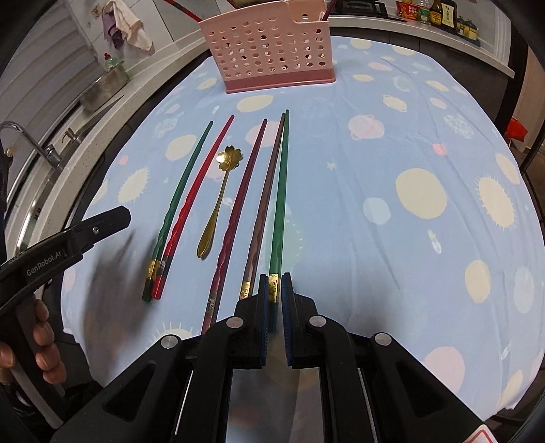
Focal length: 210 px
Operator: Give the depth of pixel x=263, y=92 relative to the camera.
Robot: Relative to the camera, pixel x=263, y=92 sits at a depth of 275 millimeters.
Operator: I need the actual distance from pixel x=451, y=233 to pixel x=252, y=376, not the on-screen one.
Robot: As the crow flies, pixel x=451, y=233 to pixel x=252, y=376 is 182 millimeters.
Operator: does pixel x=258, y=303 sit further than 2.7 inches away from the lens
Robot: Yep
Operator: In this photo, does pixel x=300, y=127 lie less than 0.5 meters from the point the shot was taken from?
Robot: Yep
